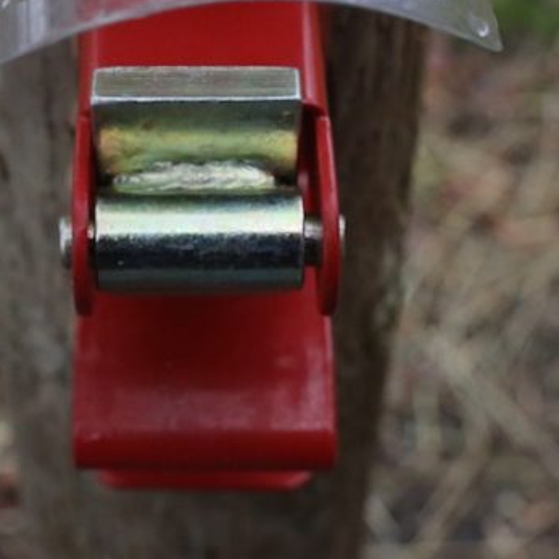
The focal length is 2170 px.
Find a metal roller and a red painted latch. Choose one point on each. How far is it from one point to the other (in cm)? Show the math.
Metal roller: at (202, 242), depth ≈ 38.4 cm
Red painted latch: at (203, 248), depth ≈ 38.4 cm
Difference across the image ≈ 0.1 cm
Depth difference = 38.4 - 38.4 = 0.0 cm
Distance = sqrt(difference across the image^2 + depth difference^2) = sqrt(0.1^2 + 0.0^2) = 0.1 cm
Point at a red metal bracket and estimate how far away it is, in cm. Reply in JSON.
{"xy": [207, 345], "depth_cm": 44.4}
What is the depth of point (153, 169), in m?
0.388
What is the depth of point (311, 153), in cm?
39.4
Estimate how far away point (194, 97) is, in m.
0.379
